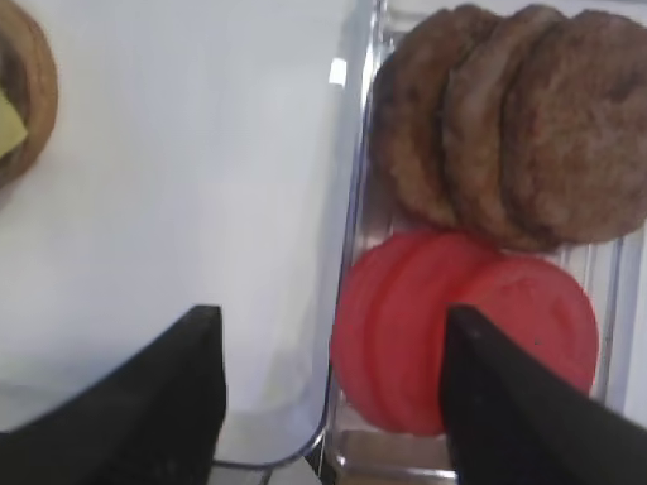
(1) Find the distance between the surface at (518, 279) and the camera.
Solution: The surface at (518, 279) sits about 24.2 centimetres away.
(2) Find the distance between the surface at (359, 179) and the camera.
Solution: The surface at (359, 179) sits about 24.7 centimetres away.
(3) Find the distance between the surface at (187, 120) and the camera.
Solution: The surface at (187, 120) sits about 27.4 centimetres away.
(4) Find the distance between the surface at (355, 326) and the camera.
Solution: The surface at (355, 326) sits about 21.8 centimetres away.
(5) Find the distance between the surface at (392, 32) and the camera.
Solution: The surface at (392, 32) sits about 22.8 centimetres away.
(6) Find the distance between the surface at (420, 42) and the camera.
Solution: The surface at (420, 42) sits about 21.3 centimetres away.
